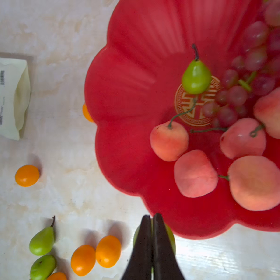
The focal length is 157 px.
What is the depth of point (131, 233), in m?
0.216
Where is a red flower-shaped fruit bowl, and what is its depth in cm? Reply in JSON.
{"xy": [140, 72], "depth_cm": 20.3}
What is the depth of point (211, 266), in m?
0.182
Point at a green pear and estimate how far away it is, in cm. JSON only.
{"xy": [196, 77], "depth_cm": 16.2}
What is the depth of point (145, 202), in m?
0.157
